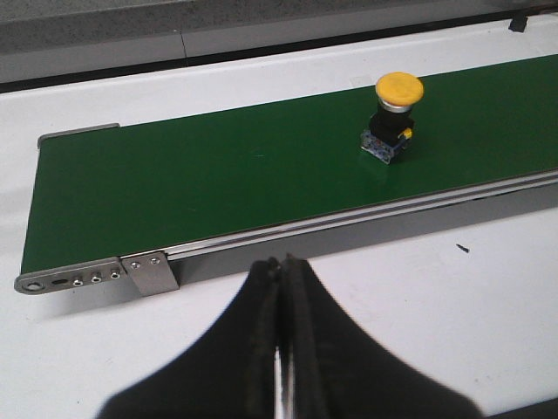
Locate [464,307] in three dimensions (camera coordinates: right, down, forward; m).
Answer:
(0.166, 0.104, 0.389)

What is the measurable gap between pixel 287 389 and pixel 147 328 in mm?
286

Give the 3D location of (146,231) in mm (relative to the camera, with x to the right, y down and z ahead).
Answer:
(-110, 33, 356)

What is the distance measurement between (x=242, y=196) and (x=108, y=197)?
0.118 m

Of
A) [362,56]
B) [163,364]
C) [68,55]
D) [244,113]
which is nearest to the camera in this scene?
[163,364]

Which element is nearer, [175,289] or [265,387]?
[265,387]

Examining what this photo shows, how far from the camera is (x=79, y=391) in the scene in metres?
0.349

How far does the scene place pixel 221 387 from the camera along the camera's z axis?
58 mm

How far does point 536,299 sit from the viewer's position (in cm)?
39.3

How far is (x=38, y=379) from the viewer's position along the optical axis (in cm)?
35.5

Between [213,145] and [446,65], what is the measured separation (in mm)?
372

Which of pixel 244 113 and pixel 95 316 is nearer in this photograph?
pixel 95 316

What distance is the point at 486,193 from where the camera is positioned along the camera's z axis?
39.1 centimetres

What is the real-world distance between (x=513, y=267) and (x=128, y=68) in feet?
1.714

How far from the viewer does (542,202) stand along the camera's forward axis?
45.8 cm

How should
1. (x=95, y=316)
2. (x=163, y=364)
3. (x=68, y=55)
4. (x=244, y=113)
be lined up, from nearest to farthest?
(x=163, y=364)
(x=95, y=316)
(x=244, y=113)
(x=68, y=55)

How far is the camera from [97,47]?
55.0 centimetres

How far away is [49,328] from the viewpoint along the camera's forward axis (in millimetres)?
380

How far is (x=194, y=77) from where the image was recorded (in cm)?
58.8

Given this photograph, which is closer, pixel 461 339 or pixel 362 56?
pixel 461 339

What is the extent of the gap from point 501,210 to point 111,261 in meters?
0.382

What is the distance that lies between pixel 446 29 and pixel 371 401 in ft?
2.298

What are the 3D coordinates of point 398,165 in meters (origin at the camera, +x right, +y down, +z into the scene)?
(0.110, -0.024, 0.396)
